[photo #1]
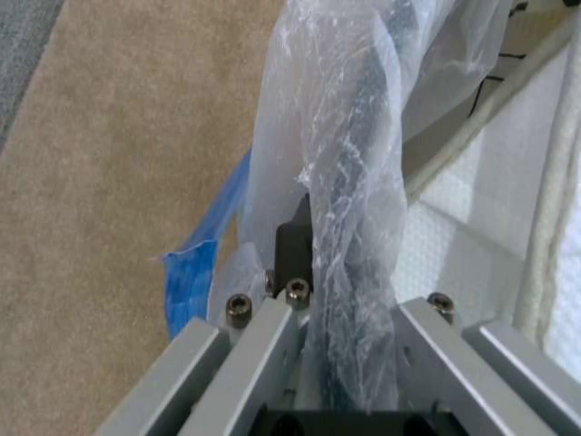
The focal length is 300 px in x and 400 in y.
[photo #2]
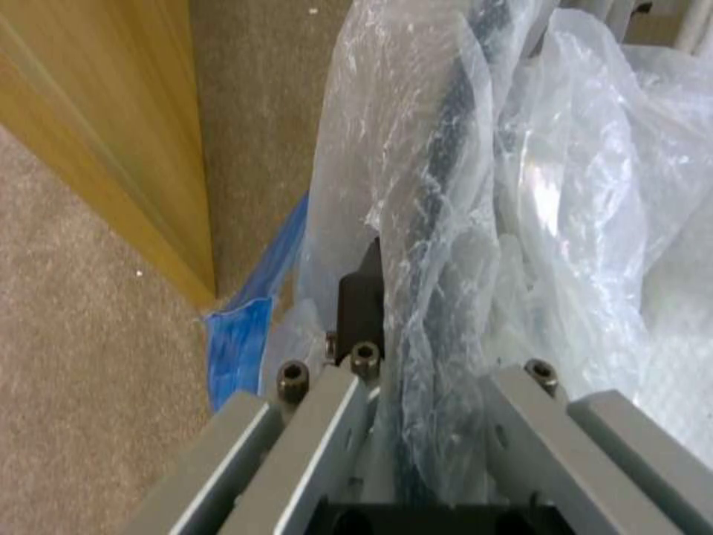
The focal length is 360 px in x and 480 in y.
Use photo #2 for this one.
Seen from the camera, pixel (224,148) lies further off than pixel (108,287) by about 82 millimetres.
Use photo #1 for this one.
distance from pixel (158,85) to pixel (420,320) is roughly 518 millimetres
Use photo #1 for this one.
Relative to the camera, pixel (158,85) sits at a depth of 492 millimetres.
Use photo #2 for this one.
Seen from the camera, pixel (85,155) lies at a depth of 201 millimetres.
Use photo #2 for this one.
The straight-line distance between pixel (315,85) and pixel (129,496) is 476 millimetres.
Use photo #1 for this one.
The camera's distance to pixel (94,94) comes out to 468 millimetres.
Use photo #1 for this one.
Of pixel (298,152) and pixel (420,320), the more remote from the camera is pixel (298,152).
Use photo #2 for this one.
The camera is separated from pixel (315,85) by 569 millimetres.
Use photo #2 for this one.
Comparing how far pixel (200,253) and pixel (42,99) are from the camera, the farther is pixel (200,253).
